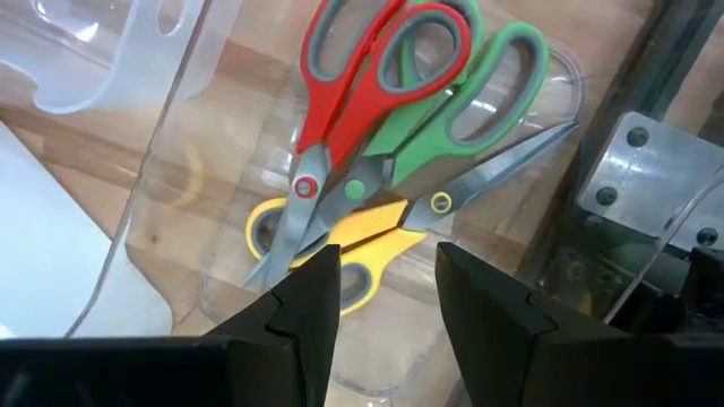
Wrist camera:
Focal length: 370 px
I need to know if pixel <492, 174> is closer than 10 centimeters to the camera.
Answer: no
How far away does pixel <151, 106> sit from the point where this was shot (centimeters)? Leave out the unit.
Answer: 21
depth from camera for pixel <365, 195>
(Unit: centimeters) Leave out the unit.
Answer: 21
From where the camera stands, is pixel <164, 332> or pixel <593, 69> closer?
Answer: pixel <593, 69>
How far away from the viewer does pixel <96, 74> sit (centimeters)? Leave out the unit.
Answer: 21
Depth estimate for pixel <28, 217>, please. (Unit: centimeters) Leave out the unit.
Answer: 22
